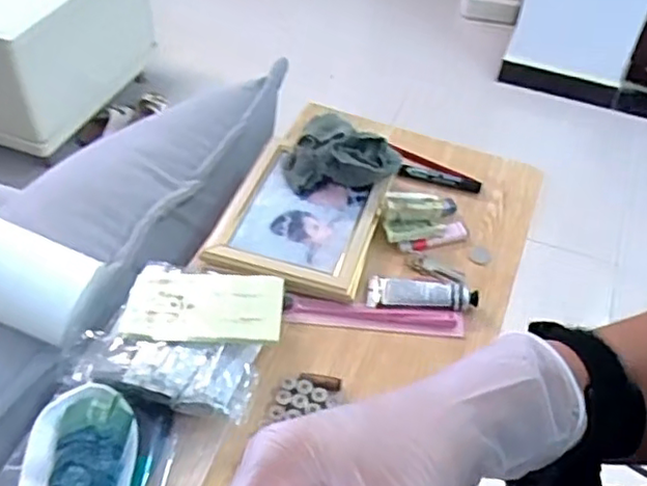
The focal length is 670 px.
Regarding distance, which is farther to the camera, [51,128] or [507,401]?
[51,128]

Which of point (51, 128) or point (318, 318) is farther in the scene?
point (51, 128)

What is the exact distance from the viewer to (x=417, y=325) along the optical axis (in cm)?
65.5

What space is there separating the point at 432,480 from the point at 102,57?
6.543 ft

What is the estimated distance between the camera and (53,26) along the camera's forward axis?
1755 mm

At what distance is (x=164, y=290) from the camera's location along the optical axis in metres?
0.626

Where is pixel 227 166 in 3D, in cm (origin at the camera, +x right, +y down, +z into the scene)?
(-11.6, -9.3, 81.3)

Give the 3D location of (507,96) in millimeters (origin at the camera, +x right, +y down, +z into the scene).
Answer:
(709, -565, 2542)

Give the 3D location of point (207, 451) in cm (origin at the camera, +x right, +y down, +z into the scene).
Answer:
(-9.6, 17.3, 55.6)

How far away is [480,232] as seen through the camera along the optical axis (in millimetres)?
748

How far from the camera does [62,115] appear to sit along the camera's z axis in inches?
76.46

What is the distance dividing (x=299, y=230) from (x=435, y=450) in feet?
1.620

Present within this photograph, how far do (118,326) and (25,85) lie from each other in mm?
1416

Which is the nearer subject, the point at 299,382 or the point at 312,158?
the point at 299,382

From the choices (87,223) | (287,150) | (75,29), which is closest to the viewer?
(87,223)

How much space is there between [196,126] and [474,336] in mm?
427

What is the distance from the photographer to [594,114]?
2432mm

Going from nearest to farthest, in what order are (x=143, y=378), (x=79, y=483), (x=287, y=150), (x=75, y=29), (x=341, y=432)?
1. (x=341, y=432)
2. (x=79, y=483)
3. (x=143, y=378)
4. (x=287, y=150)
5. (x=75, y=29)

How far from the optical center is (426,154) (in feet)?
2.754

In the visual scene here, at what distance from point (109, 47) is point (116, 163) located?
138.4cm

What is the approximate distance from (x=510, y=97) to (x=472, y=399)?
2.457m

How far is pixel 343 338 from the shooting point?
640 mm

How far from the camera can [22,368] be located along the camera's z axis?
60.9 cm
